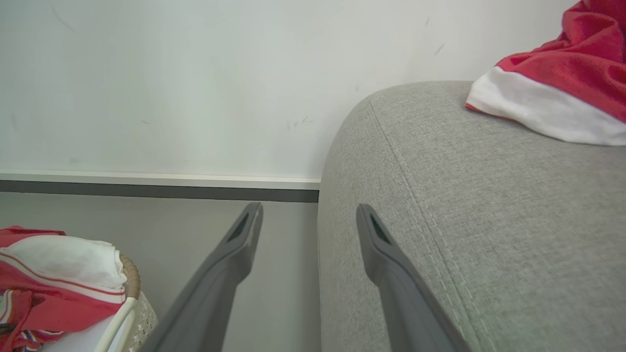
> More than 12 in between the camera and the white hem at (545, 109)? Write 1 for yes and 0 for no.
0
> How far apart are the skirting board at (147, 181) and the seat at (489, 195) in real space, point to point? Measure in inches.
Around 24.5 in.
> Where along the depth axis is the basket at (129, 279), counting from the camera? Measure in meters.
It's about 0.274 m away.
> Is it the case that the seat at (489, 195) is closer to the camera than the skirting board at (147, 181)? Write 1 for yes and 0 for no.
1
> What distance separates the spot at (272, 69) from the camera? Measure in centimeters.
Roughly 39.2 cm.
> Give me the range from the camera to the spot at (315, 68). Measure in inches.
15.4 in.
